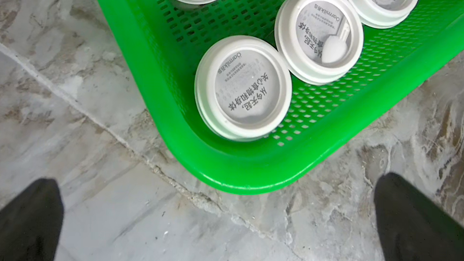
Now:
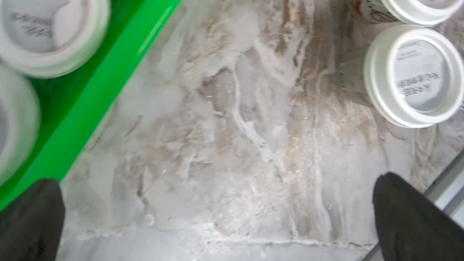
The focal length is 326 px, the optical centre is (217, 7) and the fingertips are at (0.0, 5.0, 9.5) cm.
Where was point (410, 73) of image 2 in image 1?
out of view
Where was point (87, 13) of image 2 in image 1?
[348, 50]
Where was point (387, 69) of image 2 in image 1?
out of view
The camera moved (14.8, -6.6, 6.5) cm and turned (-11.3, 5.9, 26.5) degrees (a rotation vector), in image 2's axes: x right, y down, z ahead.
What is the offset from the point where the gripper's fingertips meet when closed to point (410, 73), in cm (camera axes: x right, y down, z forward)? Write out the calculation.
Same point in image 1: out of view, so can't triangulate
Estimated depth: about 24.2 cm
Right of the camera: about 14.3 cm
Down from the camera: about 4.6 cm
Offset = (right, down, depth) - fingertips = (14.3, 4.6, 24.2) - (0.0, 5.0, 9.5) = (14.3, -0.4, 14.7) cm
Between the fingers? no
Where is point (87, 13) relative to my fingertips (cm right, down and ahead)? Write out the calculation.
Same point in image 1: (348, 50)
Lens distortion: small
With the camera's turn undone = (348, 50) rotated by (11.3, -5.9, -26.5) degrees = (303, -67)
Disparity in x = 303 - 87 = 216 px
Pixels from centre = 303 - 217 = 86 px
Depth = (focal length * move right - pixels from centre * move ahead) / disparity = (326 * 14.8 - 86 * 6.5) / 216 = (4824.8 - 559) / 216 = 4265.8 / 216 = 19.7 cm
Right of the camera = (x - centre x) * depth / focal length = (87 - 217) * 19.7 / 326 = -7.9 cm
Down from the camera = (y - centre y) * depth / focal length = (13 - 7) * 19.7 / 326 = 0.4 cm
Offset = (right, down, depth) - fingertips = (-7.9, 0.4, 19.7) - (0.0, 5.0, 9.5) = (-7.9, -4.6, 10.2) cm
Between the fingers? no
